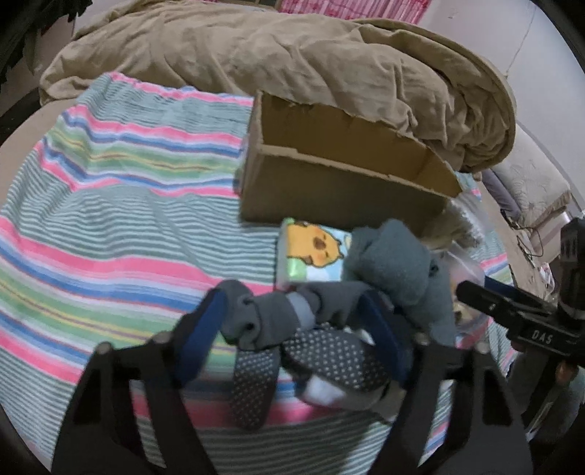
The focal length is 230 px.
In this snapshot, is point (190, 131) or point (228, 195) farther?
point (190, 131)

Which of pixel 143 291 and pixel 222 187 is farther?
pixel 222 187

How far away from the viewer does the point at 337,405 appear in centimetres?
8.9

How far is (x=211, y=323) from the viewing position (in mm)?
89

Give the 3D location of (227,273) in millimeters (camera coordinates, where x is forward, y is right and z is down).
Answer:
(136, -40, 23)

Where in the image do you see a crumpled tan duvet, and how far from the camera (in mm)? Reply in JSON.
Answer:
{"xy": [293, 62], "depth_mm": 286}

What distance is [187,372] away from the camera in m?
0.064

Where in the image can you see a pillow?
(530, 183)

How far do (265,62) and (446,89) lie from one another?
14.91 inches

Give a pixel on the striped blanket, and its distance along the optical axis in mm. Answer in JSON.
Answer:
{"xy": [121, 205], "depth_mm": 131}

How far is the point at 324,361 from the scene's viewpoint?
0.314ft

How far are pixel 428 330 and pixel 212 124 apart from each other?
11.74 inches

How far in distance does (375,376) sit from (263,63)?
40.5cm

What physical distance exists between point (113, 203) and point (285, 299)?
147mm

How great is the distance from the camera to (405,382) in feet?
0.197

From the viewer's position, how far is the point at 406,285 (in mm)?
115

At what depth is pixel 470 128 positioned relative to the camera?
13.94 inches

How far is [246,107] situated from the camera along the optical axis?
0.260m

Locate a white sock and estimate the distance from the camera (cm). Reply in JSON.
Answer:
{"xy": [322, 389], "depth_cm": 9.3}

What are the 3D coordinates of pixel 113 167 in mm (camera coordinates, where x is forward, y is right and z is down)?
(169, -183, -71)

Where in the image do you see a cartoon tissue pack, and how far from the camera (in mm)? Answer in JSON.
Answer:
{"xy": [311, 252], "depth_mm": 135}

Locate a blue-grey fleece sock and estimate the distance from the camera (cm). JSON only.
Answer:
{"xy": [395, 263], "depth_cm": 11.4}

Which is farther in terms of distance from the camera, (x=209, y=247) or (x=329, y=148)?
(x=329, y=148)
